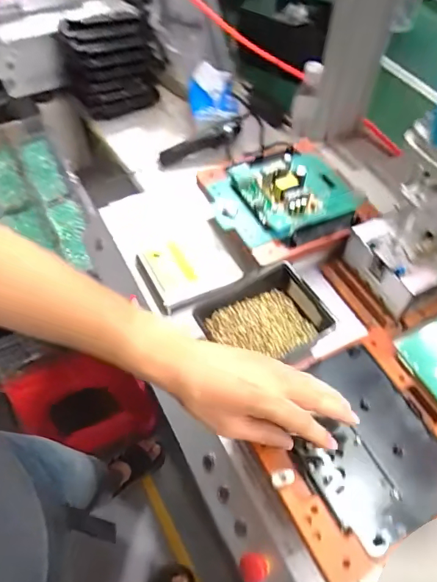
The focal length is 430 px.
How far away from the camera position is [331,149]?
0.793m

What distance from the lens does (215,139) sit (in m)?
1.023

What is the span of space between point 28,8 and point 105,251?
75.4 cm

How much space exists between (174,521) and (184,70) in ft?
4.117

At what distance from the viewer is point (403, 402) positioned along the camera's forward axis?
0.427 meters

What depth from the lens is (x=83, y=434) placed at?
3.957ft

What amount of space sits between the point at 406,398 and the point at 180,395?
0.790ft

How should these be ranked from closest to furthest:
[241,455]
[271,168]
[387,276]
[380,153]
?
[241,455] < [387,276] < [271,168] < [380,153]

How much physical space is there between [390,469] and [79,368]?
87.8cm

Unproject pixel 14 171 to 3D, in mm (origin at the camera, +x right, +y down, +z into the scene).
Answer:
(-469, -265, 1078)

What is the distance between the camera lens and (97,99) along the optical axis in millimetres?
1099

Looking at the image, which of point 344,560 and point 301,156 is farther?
point 301,156

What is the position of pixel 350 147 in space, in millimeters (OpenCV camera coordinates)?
(242, -253, 813)

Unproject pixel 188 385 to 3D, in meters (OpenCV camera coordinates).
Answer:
(-0.025, 0.082, 0.359)

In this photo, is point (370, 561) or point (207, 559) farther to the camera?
point (207, 559)

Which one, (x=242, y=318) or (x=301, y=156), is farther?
(x=301, y=156)

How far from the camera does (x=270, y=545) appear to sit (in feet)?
1.308

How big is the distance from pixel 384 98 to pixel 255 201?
35.73 inches

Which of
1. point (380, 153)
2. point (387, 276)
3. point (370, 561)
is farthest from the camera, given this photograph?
point (380, 153)

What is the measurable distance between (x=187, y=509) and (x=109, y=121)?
1.124m

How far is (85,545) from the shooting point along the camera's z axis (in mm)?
1168

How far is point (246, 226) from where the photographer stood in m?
0.588

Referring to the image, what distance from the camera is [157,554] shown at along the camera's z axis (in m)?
1.167
